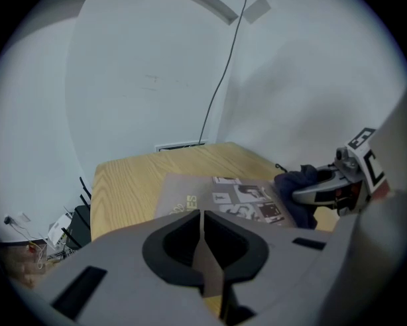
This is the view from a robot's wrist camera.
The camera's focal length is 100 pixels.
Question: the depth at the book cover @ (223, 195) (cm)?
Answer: Around 15.7 cm.

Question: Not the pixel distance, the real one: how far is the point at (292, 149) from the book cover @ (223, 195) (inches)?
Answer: 17.0 in

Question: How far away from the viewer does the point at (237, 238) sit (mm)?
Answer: Around 56 mm.

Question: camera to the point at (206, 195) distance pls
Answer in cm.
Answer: It's about 15.2 cm away.

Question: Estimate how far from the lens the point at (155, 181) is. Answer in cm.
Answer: I'd estimate 20.3 cm.

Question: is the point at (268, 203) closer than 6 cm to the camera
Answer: no

